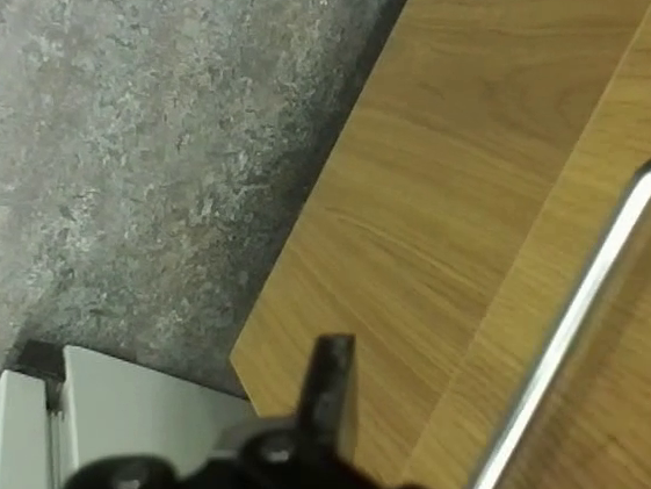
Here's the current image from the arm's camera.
(1) depth from camera for the spot at pixel (x=143, y=100)
Report lengths in centimetres. A rough figure will do. Just the number.
Solution: 93
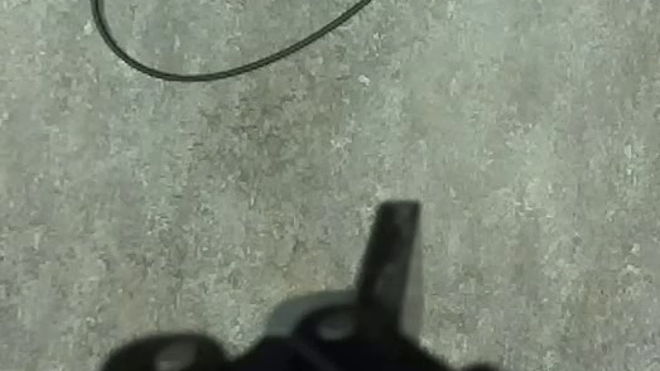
(2) depth from camera for the spot at pixel (x=222, y=253)
Report lengths in centimetres. A rough figure will do. Just the number.
Solution: 149
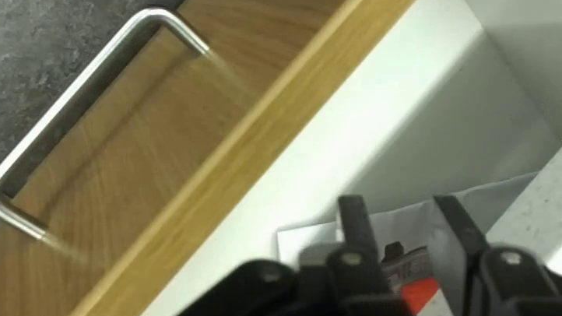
(3) depth from camera for the spot at pixel (x=33, y=65)
Report lengths in centimetres. A rough figure will do. Just the number.
Solution: 95
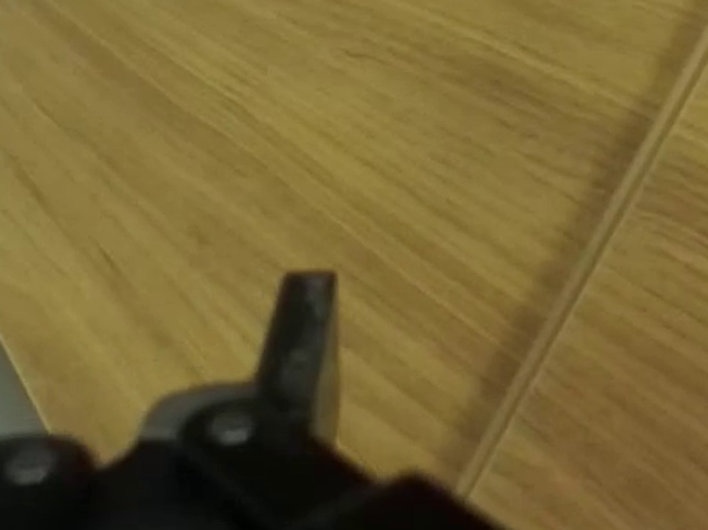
(4) depth from camera for the spot at pixel (x=592, y=279)
Report lengths in centimetres. A rough figure will do. Just the number.
Solution: 27
